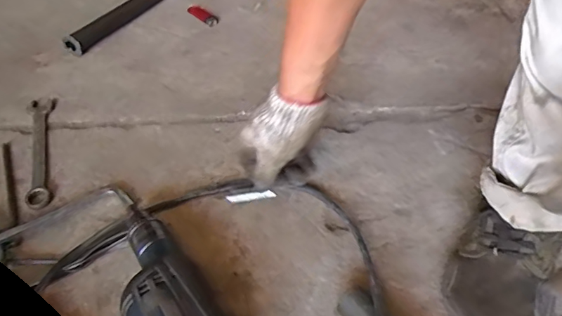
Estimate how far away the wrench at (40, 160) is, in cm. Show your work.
Edges: (42, 98), (36, 209)
Actual span across the view ≈ 15.7 cm
Span in pixels = sqrt((42 - 36)^2 + (209 - 98)^2) = 111 px
Focal length ≈ 460 px
Depth = focal length * actual span / span in pixels = 460 * 15.7 / 111 = 65.1 cm
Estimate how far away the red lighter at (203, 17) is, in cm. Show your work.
Edges: (189, 6), (217, 24)
Actual span across the view ≈ 6.5 cm
Span in pixels = sqrt((217 - 189)^2 + (24 - 6)^2) = 33 px
Depth = focal length * actual span / span in pixels = 460 * 6.5 / 33 = 90.6 cm
